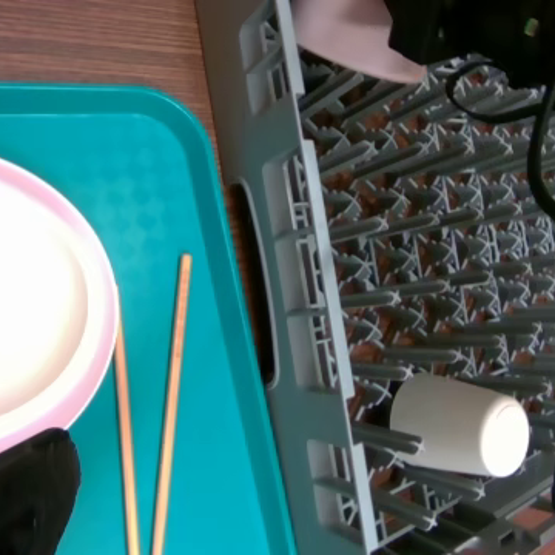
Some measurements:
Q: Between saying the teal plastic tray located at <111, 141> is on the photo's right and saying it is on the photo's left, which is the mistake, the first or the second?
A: the first
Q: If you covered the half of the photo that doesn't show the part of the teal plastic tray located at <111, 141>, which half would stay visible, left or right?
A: left
